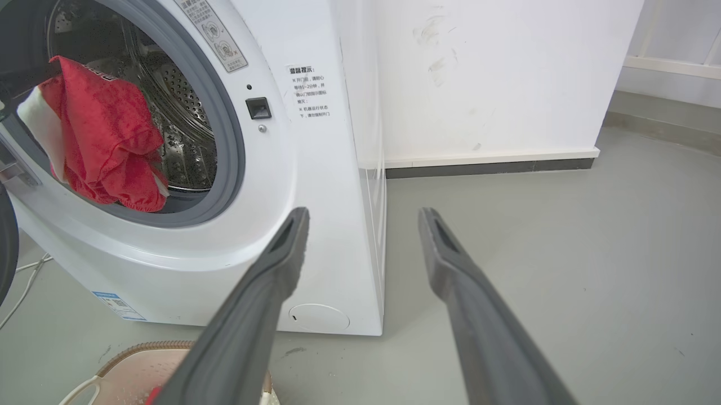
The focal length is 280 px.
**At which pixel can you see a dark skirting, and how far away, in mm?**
x=490, y=165, 933 mm

